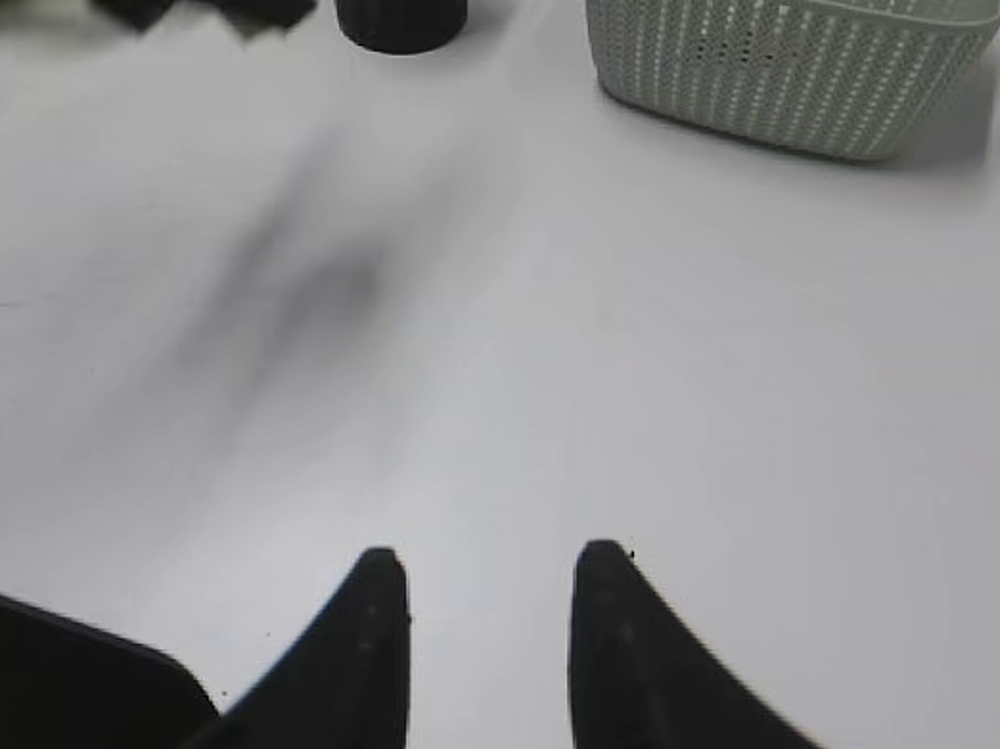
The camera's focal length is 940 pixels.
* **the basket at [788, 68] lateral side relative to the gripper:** right
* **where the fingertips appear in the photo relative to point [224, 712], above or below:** above
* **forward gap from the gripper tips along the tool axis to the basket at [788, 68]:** 36.1 cm
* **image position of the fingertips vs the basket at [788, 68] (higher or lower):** lower
